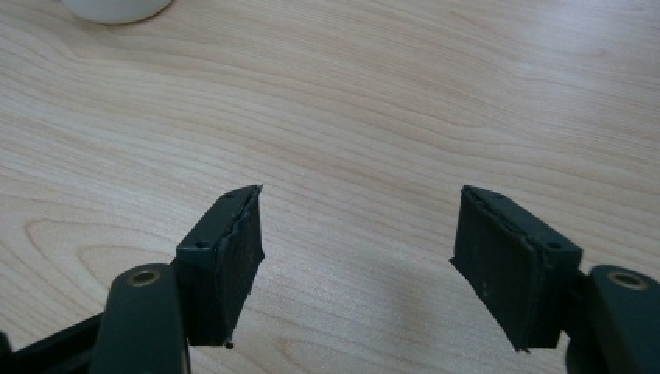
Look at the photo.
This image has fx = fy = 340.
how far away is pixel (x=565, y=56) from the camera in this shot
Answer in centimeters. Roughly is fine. Approximately 20 centimeters.
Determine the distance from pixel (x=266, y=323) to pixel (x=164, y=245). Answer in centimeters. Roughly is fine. Approximately 5 centimeters.
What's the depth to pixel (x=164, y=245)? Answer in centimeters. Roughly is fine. Approximately 14 centimeters.
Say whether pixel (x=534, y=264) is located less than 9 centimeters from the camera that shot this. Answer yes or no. Yes.
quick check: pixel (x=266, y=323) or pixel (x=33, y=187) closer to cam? Pixel (x=266, y=323).
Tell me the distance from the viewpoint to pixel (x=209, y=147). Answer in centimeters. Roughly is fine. Approximately 16 centimeters.
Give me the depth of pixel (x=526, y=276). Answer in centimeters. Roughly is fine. Approximately 7 centimeters.
